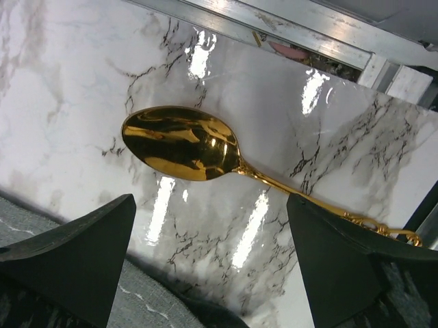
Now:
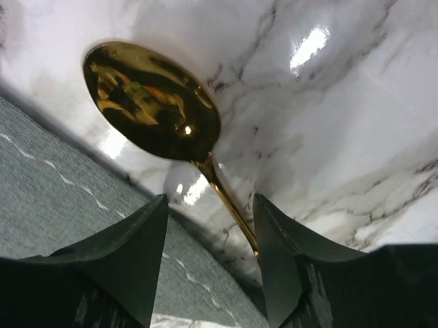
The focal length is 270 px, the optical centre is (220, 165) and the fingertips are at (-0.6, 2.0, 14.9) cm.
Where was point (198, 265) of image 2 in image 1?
[152, 295]
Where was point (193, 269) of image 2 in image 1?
[149, 299]
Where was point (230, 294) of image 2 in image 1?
[182, 318]
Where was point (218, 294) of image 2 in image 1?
[174, 319]
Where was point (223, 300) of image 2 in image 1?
[179, 324]
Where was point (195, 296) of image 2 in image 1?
[157, 324]
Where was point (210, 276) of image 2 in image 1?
[163, 303]
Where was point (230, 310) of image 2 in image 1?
out of view
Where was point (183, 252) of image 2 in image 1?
[137, 285]
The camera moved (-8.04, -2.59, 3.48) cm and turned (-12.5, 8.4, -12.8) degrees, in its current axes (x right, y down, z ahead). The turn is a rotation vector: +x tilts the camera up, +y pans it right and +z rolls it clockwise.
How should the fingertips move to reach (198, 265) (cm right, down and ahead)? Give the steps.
Same point in image 1: (152, 295)
Lens distortion: small
Corrected for the turn = (152, 295) rotated by (12.5, -8.4, 12.8) degrees = (94, 212)
Disparity in x = 94 - 198 = -104 px
Pixels from centre = 94 - 220 = -126 px
Depth = (focal length * move right - pixels from centre * move ahead) / disparity = (270 * (-8.04) - (-126) * 3.48) / (-104) = (-2170.8 - (-438.48)) / (-104) = -1732.32 / (-104) = 16.7 cm
Right of the camera = (x - centre x) * depth / focal length = (198 - 220) * 16.7 / 270 = -1.4 cm
Down from the camera = (y - centre y) * depth / focal length = (265 - 165) * 16.7 / 270 = 6.2 cm
Offset = (right, down, depth) - fingertips = (-1.4, 6.2, 16.7) - (-0.6, 2.0, 14.9) = (-0.8, 4.2, 1.8) cm
If I closed now, would that point be between the fingertips? no
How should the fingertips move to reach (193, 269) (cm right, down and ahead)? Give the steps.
Same point in image 1: (149, 299)
Lens distortion: small
Corrected for the turn = (149, 299) rotated by (12.5, -8.4, 12.8) degrees = (90, 215)
Disparity in x = 90 - 193 = -103 px
Pixels from centre = 90 - 220 = -130 px
Depth = (focal length * move right - pixels from centre * move ahead) / disparity = (270 * (-8.04) - (-130) * 3.48) / (-103) = (-2170.8 - (-452.4)) / (-103) = -1718.4 / (-103) = 16.7 cm
Right of the camera = (x - centre x) * depth / focal length = (193 - 220) * 16.7 / 270 = -1.7 cm
Down from the camera = (y - centre y) * depth / focal length = (269 - 165) * 16.7 / 270 = 6.4 cm
Offset = (right, down, depth) - fingertips = (-1.7, 6.4, 16.7) - (-0.6, 2.0, 14.9) = (-1.1, 4.4, 1.8) cm
If I closed now, would that point be between the fingertips? no
